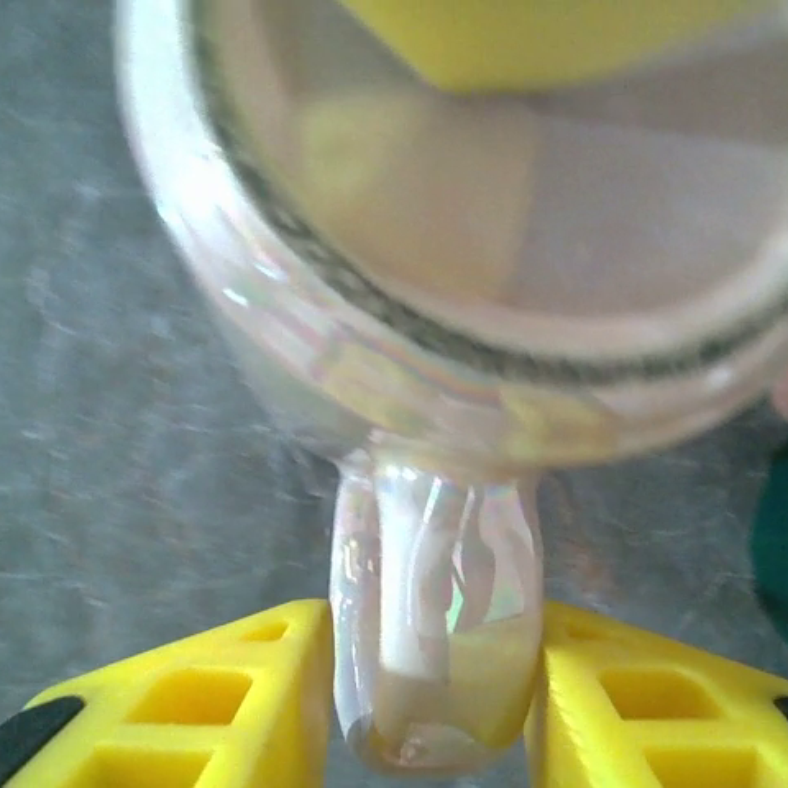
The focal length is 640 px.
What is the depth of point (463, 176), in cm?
6.2
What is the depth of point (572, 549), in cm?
17.7
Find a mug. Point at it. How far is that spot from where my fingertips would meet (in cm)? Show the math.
Where the fingertips would meet: pixel (427, 630), depth ≈ 9.3 cm
Mug: pixel (478, 291), depth ≈ 6.0 cm
Forward = object depth − fingertip depth = 6.0 − 9.3 = -3.3 cm
Right of the fingertips ≈ 0.5 cm
Down from the fingertips ≈ -4.4 cm
Straight-line distance = √(forward² + right² + down²) = √((-3.3)² + 0.5² + (-4.4)²) = 5.5 cm
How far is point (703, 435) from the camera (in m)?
0.189
